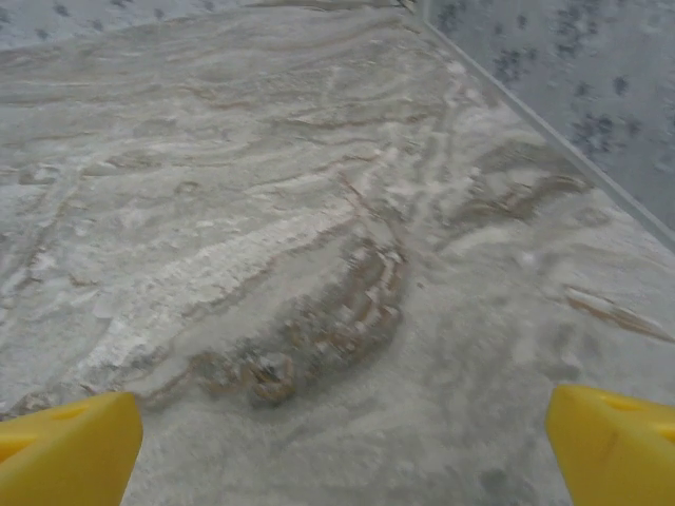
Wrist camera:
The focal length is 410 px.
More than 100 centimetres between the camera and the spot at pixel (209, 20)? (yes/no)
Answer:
no
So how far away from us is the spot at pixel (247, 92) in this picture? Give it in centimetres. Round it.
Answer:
32 centimetres
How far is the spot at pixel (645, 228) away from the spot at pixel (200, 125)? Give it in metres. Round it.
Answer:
0.29 metres
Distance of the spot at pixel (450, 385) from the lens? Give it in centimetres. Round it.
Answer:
17 centimetres
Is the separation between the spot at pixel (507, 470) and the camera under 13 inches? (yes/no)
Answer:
yes
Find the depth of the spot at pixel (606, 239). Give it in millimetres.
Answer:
219 millimetres
